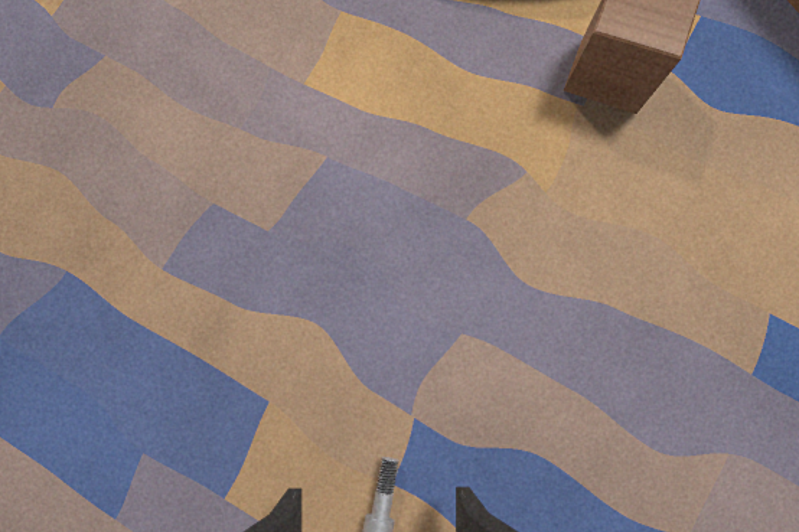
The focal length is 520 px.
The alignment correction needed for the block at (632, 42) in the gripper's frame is 0.079 m to the right and 0.141 m up.
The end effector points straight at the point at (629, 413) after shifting 0.082 m to the right and 0.023 m up.
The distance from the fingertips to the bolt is 0.013 m.
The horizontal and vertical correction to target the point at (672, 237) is 0.103 m to the right and 0.082 m up.
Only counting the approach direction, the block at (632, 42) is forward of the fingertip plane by 0.013 m.
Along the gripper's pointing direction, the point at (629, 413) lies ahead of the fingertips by 0.022 m.
